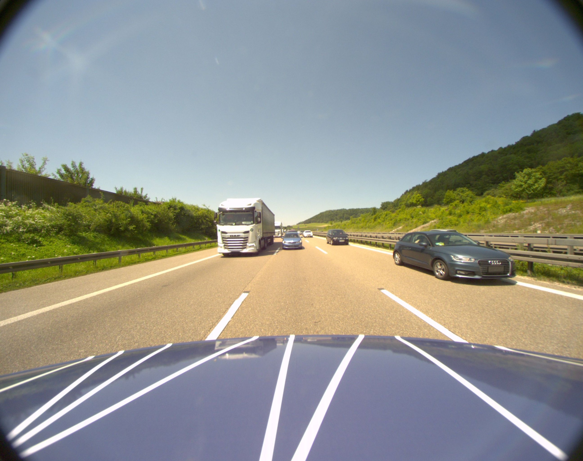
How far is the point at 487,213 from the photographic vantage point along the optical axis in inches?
1428

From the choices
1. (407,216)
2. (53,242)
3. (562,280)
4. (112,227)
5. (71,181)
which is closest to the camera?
(562,280)

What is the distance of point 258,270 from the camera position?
8.94m

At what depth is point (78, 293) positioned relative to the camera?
236 inches

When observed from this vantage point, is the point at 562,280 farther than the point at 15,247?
No

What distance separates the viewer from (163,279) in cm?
746

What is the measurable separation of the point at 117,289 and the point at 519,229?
41.8m

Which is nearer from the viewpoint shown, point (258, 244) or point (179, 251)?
point (258, 244)

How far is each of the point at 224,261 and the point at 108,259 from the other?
17.1 ft

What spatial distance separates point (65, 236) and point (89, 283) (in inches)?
283

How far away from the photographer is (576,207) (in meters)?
25.9

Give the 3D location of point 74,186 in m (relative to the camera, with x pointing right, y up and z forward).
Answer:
(-16.69, 3.55, 15.67)

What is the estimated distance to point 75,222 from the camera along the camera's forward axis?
11.8 meters

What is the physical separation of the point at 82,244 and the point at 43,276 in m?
5.97

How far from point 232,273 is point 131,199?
2020 cm

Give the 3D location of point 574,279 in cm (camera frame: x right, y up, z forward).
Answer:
(789, -129, 574)

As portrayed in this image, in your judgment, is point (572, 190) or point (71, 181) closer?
point (71, 181)

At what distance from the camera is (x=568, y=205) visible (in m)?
27.6

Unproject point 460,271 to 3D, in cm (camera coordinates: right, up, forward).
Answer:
(475, -110, 578)

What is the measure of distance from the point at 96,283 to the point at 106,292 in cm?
182

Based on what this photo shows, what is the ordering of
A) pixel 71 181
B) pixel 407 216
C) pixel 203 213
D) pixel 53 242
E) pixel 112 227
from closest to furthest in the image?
pixel 53 242 < pixel 112 227 < pixel 71 181 < pixel 203 213 < pixel 407 216

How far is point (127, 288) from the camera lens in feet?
21.2

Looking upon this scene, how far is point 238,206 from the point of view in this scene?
12757 mm
